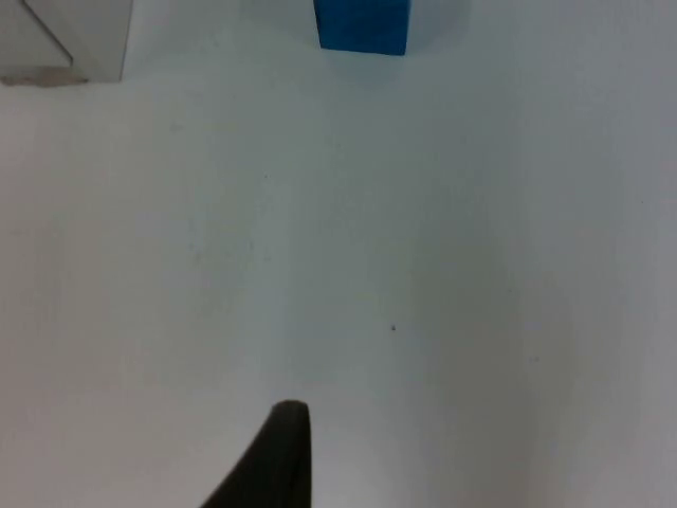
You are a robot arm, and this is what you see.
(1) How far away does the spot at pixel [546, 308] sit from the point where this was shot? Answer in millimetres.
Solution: It's roughly 334 mm from the lens.
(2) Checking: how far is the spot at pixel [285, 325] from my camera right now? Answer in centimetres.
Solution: Depth: 34.1 cm.
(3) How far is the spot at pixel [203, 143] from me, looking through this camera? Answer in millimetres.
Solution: It's about 366 mm away.
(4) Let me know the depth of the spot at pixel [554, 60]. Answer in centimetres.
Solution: Roughly 36.4 cm.
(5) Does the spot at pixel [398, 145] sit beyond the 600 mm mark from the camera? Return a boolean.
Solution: false
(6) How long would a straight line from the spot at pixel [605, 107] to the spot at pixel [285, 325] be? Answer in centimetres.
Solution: Best guess: 21.1 cm.
